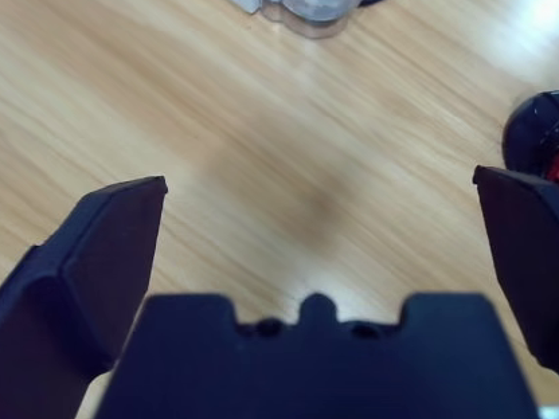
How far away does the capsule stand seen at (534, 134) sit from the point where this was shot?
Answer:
310 mm.
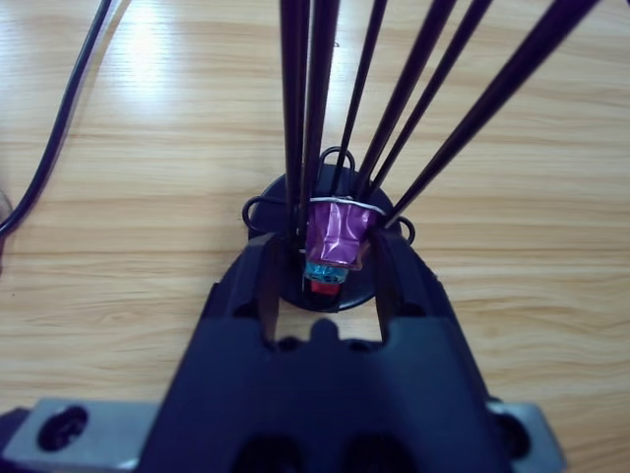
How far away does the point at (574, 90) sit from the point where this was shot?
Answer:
281 mm.
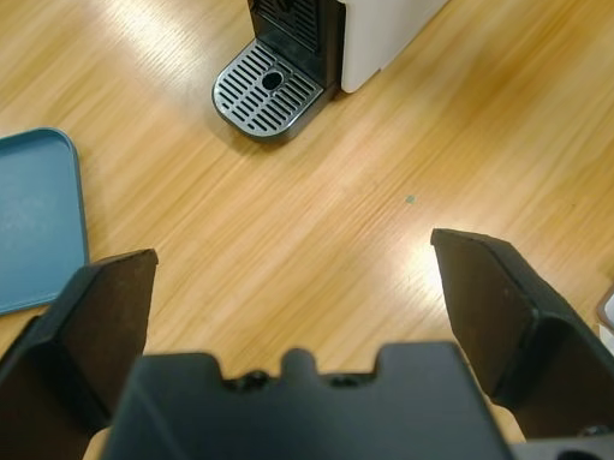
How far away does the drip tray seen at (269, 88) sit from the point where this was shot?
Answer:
329 mm.
